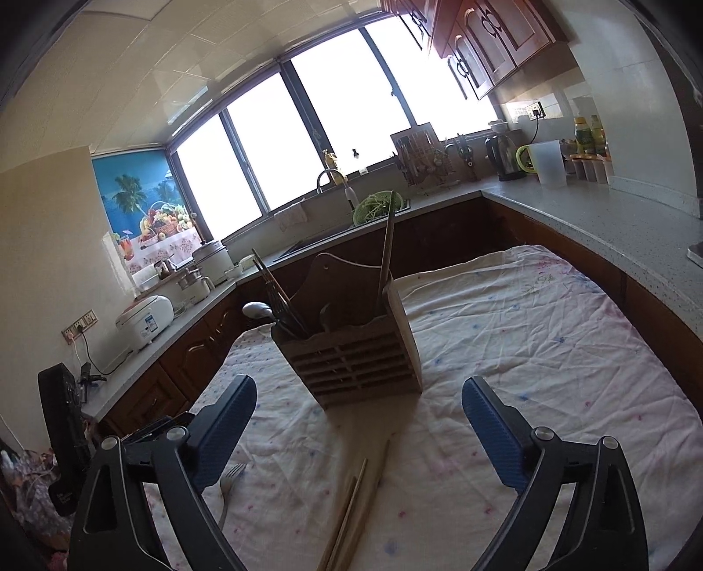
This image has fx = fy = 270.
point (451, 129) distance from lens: 150 cm.
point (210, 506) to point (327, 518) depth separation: 4 cm.
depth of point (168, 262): 161 cm.
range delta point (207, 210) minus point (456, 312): 169 cm.
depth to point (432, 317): 44 cm.
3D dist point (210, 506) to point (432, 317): 45 cm.
